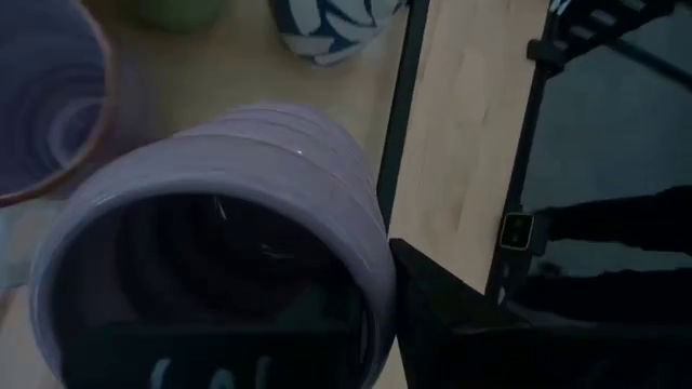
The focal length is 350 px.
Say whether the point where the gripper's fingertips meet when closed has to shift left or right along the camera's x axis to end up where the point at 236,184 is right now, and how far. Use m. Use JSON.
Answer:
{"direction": "left", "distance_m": 0.032}

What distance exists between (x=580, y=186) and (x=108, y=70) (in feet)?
5.528

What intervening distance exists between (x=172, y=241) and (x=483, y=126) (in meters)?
0.408

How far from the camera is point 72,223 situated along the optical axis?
0.068m

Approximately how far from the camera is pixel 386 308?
82 mm

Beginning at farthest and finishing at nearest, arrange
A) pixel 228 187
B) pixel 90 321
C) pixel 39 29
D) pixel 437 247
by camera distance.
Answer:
1. pixel 437 247
2. pixel 39 29
3. pixel 90 321
4. pixel 228 187

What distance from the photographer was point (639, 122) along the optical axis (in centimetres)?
156.6

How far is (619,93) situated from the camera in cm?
154.8

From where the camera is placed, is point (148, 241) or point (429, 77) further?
point (429, 77)

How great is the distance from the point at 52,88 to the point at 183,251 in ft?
0.361

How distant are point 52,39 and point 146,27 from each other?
3.50 inches

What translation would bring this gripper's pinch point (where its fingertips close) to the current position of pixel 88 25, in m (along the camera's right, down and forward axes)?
(-0.105, -0.082, 0.016)

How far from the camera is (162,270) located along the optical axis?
118mm

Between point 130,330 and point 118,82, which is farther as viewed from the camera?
point 118,82

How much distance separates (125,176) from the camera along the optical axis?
0.069 meters

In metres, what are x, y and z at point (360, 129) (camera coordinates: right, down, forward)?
(0.009, -0.049, 0.250)

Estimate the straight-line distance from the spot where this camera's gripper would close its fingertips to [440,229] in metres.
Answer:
0.324

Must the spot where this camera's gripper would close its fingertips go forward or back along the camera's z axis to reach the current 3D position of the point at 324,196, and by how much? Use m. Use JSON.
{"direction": "back", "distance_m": 0.031}

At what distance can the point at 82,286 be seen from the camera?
0.087 m

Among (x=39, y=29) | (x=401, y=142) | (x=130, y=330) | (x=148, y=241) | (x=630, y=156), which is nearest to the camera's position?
(x=130, y=330)

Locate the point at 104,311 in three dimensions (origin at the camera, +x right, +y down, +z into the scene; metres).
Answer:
(-0.067, 0.031, 0.095)

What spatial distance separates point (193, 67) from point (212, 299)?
0.164 metres

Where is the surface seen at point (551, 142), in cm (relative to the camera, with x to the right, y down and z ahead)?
(83.6, -22.9, 142.8)

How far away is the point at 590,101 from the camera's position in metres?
1.506

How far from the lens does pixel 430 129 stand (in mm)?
423

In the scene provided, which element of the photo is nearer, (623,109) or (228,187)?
(228,187)
